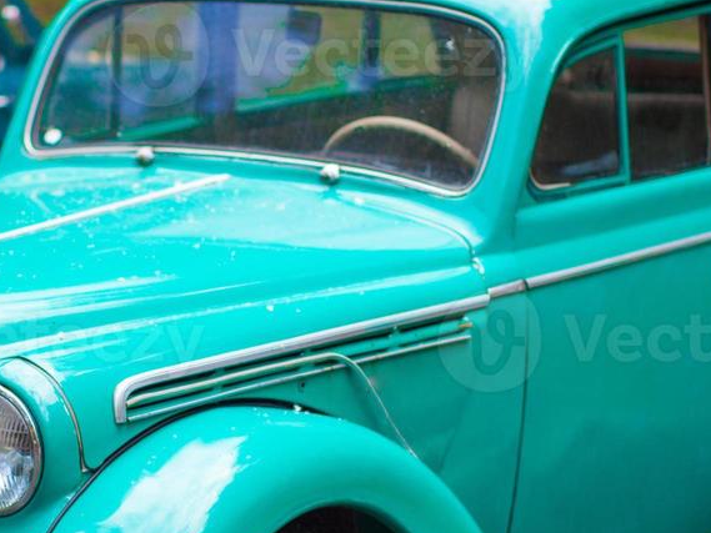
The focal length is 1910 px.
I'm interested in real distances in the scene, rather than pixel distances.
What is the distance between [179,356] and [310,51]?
4.00ft

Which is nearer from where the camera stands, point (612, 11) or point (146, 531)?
point (146, 531)

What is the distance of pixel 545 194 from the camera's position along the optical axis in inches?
168

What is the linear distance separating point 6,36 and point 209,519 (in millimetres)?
4824

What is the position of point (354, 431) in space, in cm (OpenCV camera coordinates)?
(0, 31, 358)

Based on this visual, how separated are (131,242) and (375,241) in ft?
1.67

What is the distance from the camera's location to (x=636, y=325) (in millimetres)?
4432

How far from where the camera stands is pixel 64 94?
4.88m

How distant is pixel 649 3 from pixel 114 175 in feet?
4.31

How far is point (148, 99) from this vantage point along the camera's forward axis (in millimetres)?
4733

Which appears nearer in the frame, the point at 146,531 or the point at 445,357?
the point at 146,531

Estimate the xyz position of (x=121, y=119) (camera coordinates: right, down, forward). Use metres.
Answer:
(-0.58, -0.37, 4.76)

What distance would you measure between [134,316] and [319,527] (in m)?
0.55

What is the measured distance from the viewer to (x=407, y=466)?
3.65 m

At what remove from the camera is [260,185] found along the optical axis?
4.33 metres

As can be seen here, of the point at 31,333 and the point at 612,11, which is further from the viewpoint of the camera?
the point at 612,11

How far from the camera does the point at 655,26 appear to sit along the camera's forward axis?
182 inches

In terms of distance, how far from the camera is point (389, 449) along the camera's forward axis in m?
3.63

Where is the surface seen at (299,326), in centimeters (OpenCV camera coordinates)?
(-11, 12, 370)

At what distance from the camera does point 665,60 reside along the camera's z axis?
4738 millimetres

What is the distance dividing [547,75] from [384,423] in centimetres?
91
